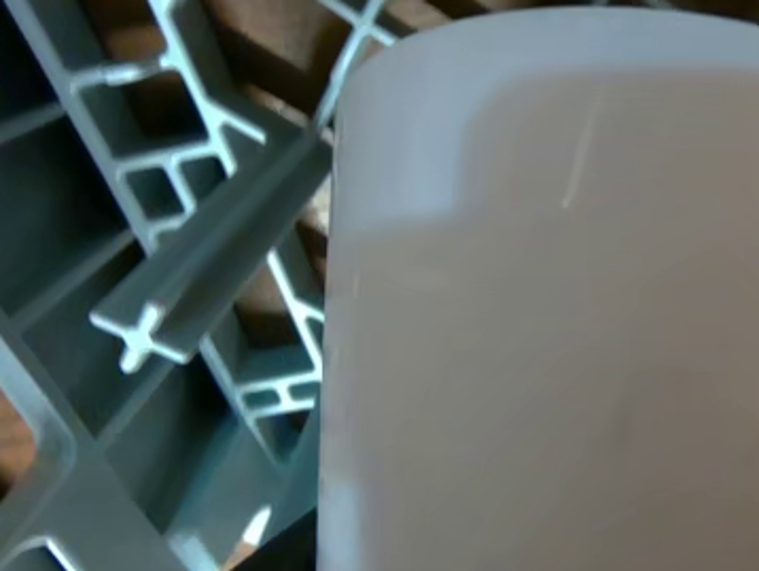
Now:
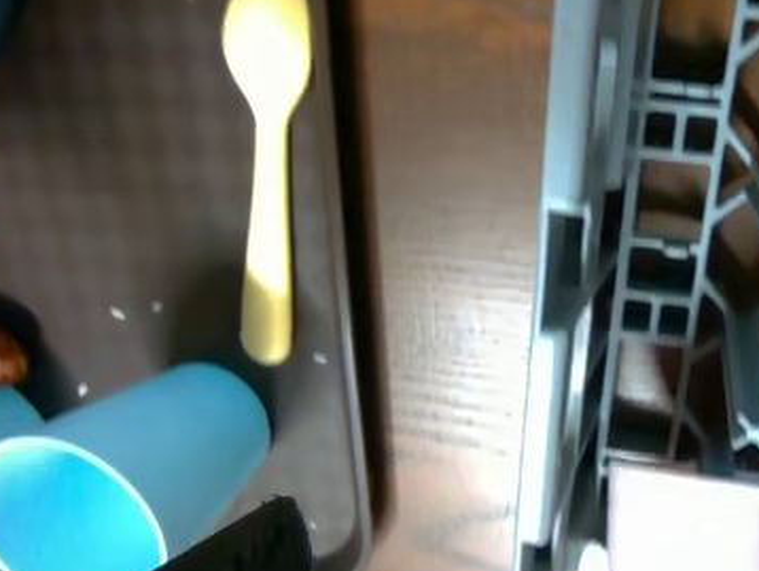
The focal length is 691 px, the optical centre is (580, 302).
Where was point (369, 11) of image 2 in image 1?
out of view
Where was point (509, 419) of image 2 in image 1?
hidden
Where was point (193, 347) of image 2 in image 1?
out of view
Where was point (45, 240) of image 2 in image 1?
out of view
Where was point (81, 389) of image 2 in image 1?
out of view
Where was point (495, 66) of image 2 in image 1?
out of view
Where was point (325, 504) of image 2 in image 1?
out of view
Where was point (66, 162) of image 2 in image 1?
out of view
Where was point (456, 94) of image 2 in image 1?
out of view
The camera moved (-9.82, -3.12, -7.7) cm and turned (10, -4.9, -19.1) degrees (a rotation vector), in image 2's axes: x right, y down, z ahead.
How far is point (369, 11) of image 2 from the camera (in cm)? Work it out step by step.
In image 1: out of view, so can't triangulate
Depth ~ 24.8 cm
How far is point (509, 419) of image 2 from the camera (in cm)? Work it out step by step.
In image 1: hidden, so can't triangulate
Depth ~ 29.7 cm
